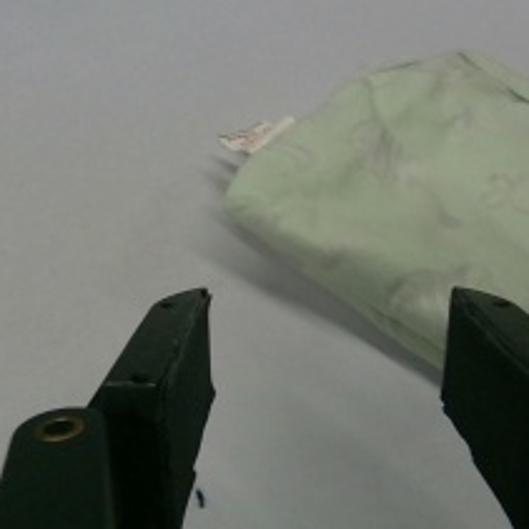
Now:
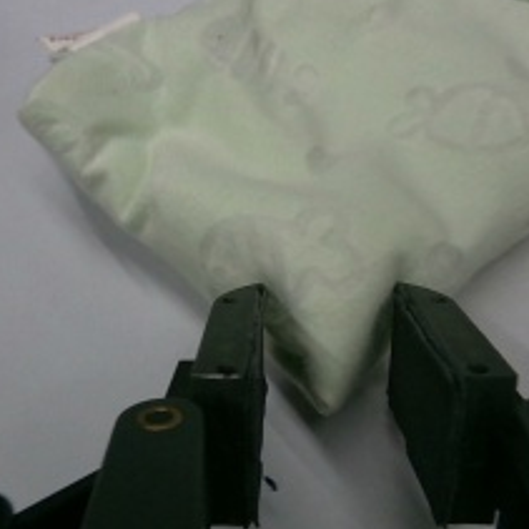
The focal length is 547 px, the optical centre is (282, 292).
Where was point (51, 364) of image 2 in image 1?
out of view
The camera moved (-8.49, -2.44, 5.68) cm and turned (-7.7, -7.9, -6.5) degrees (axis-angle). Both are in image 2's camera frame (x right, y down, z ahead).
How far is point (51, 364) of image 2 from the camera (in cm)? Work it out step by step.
Match in image 1: out of view, so can't triangulate
Estimated depth ≈ 12.2 cm
